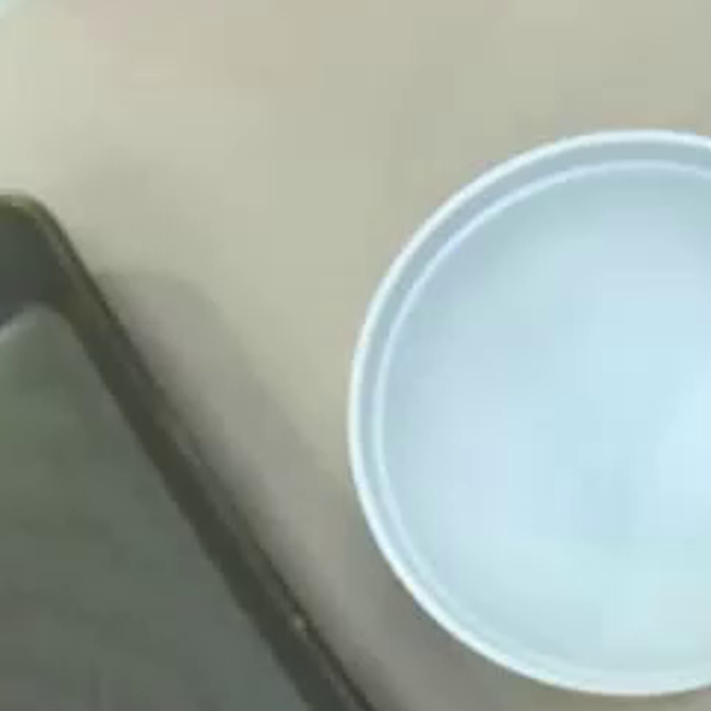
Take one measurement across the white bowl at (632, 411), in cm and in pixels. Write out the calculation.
Real size ≈ 13.0 cm
Opposite edges: (637, 131), (637, 694)
Size in pixels = 694 - 131 = 563 px
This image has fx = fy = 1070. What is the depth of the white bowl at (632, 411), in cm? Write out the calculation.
Distance = focal length · real size / size in pixels = 1070 · 13.0 / 563 = 24.7 cm
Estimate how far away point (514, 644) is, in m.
0.23
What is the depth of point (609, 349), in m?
0.25
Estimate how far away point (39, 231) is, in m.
0.24
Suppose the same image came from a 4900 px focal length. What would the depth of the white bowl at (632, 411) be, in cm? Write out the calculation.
Distance = focal length · real size / size in pixels = 4900 · 13.0 / 563 = 113.1 cm
